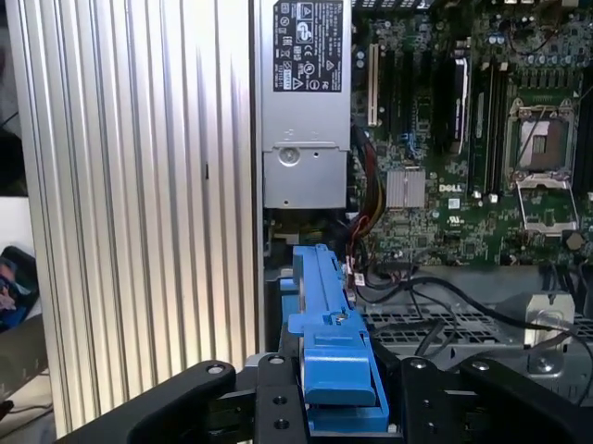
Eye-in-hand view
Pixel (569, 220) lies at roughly 17.1 in from the camera.
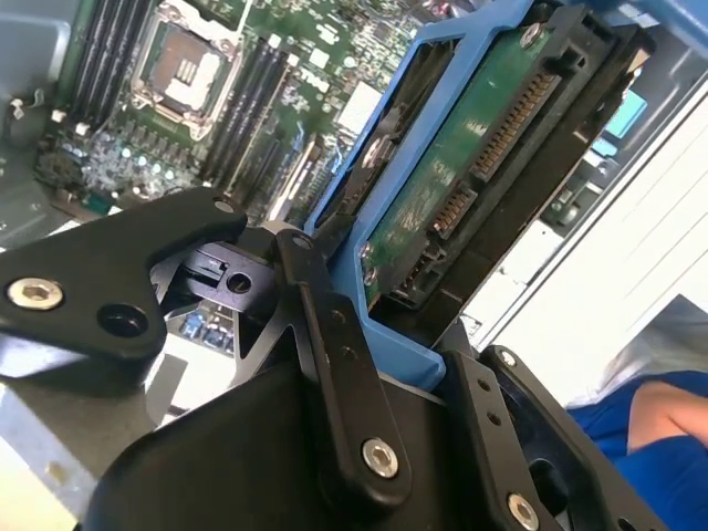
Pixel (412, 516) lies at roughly 2.7 in from the camera.
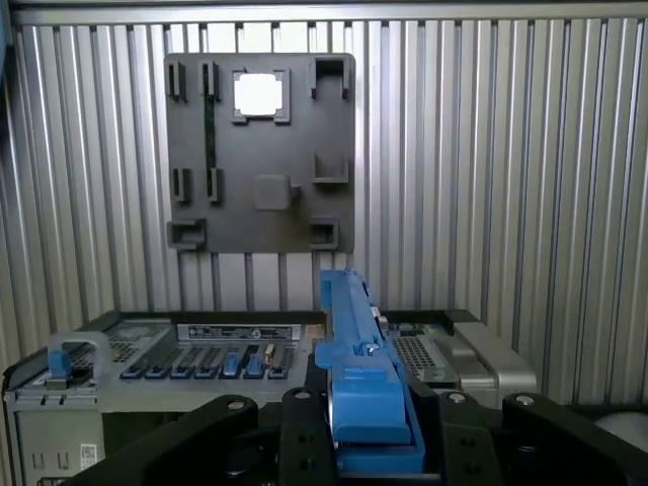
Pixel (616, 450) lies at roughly 3.4 in from the camera.
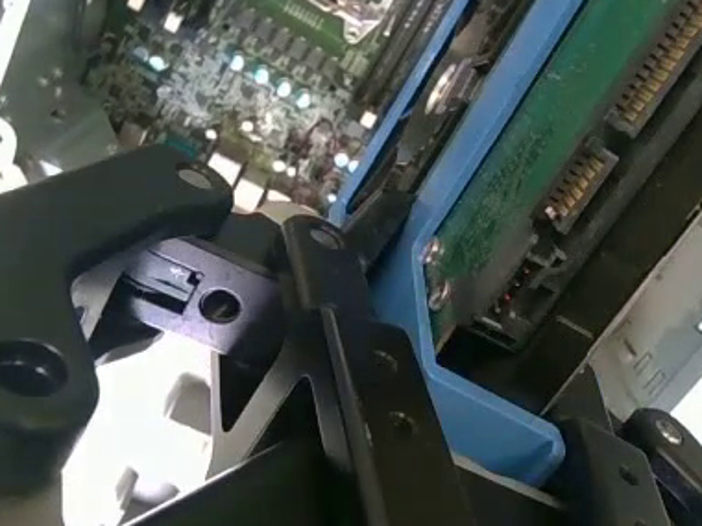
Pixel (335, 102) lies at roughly 16.9 in from the camera.
